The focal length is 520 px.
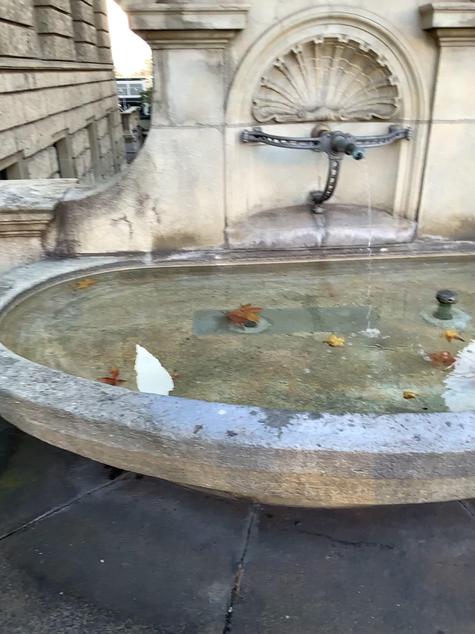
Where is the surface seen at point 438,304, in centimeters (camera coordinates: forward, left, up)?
(266, -102, 3)

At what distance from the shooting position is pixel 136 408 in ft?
4.44

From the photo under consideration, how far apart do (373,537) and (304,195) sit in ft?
5.02

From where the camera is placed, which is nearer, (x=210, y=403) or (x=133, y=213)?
(x=210, y=403)

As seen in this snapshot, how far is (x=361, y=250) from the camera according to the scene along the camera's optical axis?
2.55 metres

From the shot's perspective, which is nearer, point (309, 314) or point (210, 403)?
point (210, 403)

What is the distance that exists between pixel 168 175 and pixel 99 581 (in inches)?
64.2

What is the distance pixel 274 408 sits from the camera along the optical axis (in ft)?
7.45

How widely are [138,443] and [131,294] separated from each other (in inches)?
49.0

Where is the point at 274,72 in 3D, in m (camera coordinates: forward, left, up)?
(2.26, -0.16, 1.03)

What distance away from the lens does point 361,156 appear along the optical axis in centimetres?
246

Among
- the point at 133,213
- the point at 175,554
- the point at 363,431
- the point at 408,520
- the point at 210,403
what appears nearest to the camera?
the point at 363,431

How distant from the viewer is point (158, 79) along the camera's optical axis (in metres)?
2.19

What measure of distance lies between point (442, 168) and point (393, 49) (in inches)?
22.2

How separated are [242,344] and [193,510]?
98 centimetres

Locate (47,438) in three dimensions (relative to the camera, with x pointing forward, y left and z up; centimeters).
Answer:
(155, 56, -38)

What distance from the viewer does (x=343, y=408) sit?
2314 mm

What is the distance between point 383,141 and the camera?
2268mm

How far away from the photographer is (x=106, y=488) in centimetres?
216

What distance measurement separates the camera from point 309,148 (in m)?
2.33

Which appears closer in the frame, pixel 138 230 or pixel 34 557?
pixel 34 557

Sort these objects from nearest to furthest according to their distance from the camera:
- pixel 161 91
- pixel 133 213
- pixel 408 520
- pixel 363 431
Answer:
1. pixel 363 431
2. pixel 408 520
3. pixel 161 91
4. pixel 133 213

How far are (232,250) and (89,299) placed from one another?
2.31ft
